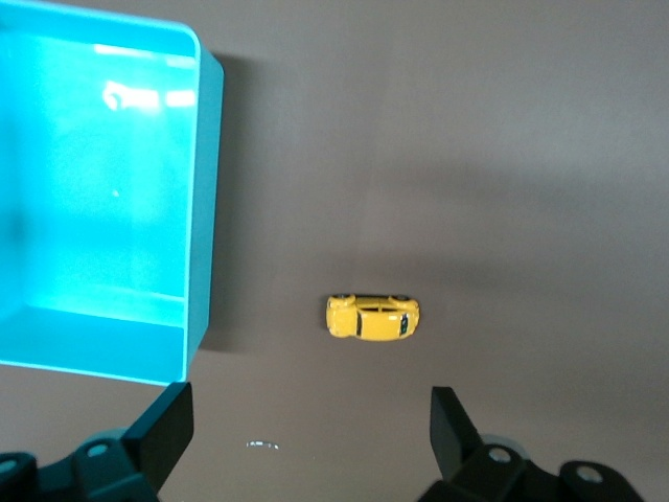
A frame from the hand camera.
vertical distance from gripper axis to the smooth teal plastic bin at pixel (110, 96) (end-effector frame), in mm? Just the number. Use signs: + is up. 203
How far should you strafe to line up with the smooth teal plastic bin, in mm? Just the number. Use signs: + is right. -224
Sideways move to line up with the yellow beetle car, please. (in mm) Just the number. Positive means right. 45
